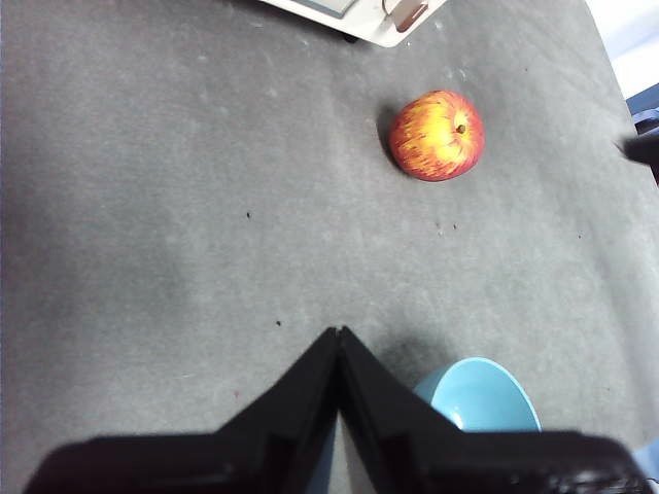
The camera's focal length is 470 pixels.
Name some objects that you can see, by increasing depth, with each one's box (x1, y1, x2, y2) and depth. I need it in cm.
- light blue cup: [414, 357, 541, 432], 34.4 cm
- white plastic device: [262, 0, 447, 47], 37.4 cm
- red yellow apple: [389, 91, 485, 181], 38.2 cm

